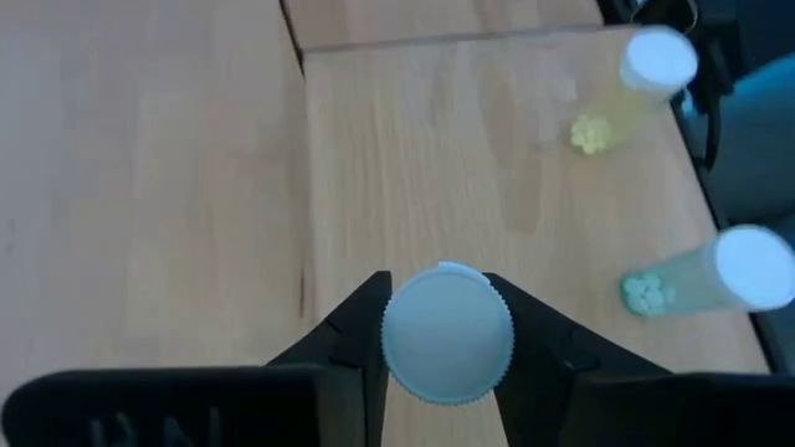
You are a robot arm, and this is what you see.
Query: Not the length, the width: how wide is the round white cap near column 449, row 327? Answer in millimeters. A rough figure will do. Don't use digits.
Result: Twenty-six millimetres.
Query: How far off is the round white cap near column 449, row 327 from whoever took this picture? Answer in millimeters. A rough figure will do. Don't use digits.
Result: Seventy-nine millimetres.
